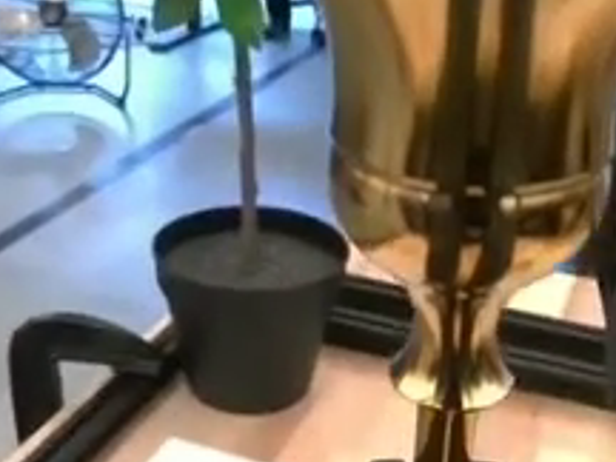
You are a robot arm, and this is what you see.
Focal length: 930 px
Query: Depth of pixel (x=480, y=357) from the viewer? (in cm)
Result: 9.2
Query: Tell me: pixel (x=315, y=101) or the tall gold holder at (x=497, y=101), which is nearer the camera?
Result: tall gold holder at (x=497, y=101)
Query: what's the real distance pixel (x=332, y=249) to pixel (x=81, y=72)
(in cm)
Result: 381.3
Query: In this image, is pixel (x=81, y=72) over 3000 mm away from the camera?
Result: Yes
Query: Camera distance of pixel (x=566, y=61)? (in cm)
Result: 7.8
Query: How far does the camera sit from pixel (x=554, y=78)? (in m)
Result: 0.079
